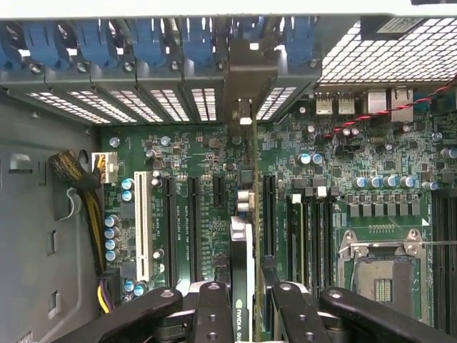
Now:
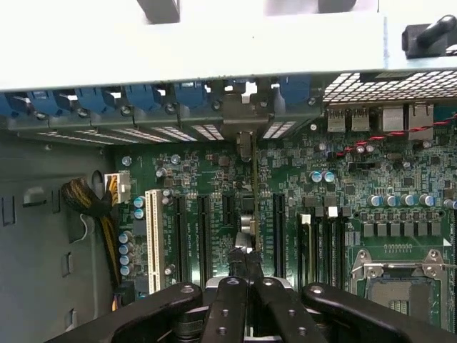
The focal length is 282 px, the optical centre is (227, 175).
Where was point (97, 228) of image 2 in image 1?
[82, 209]
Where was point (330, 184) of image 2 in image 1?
[318, 166]
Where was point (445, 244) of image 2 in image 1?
[423, 223]
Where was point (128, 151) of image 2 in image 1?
[116, 132]
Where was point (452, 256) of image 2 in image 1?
[430, 235]
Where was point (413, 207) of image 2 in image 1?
[395, 189]
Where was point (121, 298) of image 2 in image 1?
[107, 282]
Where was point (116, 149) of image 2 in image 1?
[102, 130]
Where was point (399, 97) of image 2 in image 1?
[383, 80]
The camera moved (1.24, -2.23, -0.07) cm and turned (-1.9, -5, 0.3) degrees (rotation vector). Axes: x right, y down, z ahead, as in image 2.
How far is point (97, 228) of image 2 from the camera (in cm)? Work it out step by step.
Match in image 1: (82, 209)
Lens distortion: small
Without the rotation = (82, 209) rotated by (1.9, 5, -0.3) degrees = (112, 199)
Shift in y = 199 − 228 = -29 px
Pixels from centre = 199 − 175 = 24 px
Depth = (focal length × move down − pixels from centre × move ahead) / shift = (282 × (-2.23) − 24 × (-0.07)) / (-29) = (-628.86 − (-1.68)) / (-29) = -627.18 / (-29) = 21.6 cm
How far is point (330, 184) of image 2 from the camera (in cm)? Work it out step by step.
Match in image 1: (318, 166)
Lens distortion: small
Without the rotation = (318, 166) rotated by (1.9, 5, -0.3) degrees = (346, 156)
Shift in y = 156 − 184 = -28 px
Pixels from centre = 156 − 175 = -19 px
Depth = (focal length × move down − pixels from centre × move ahead) / shift = (282 × (-2.23) − (-19) × (-0.07)) / (-28) = (-628.86 − 1.33) / (-28) = -630.19 / (-28) = 22.5 cm
